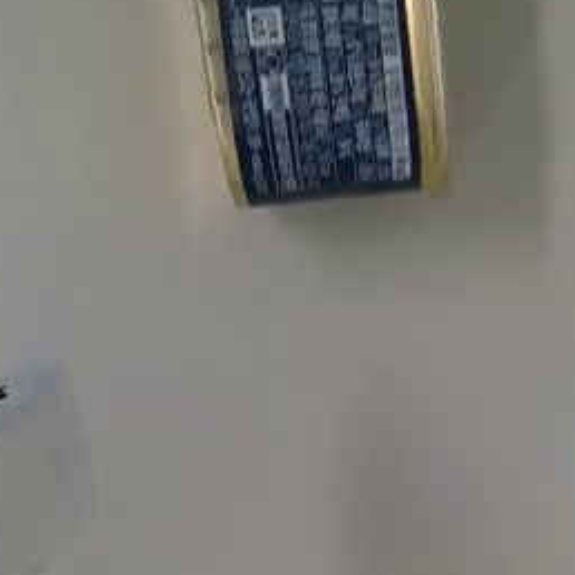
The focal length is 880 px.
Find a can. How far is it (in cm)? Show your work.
Location: (319, 34)
Edges: (202, 44), (435, 22)
Span in pixels = √((435 − 202)² + (44 − 22)²) = 234 px
Real span ≈ 4.8 cm
Distance = focal length × real span / span in pixels = 880 × 4.8 / 234 = 18.1 cm
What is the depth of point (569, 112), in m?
0.243
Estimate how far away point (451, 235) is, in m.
0.247
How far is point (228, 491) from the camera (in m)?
0.255
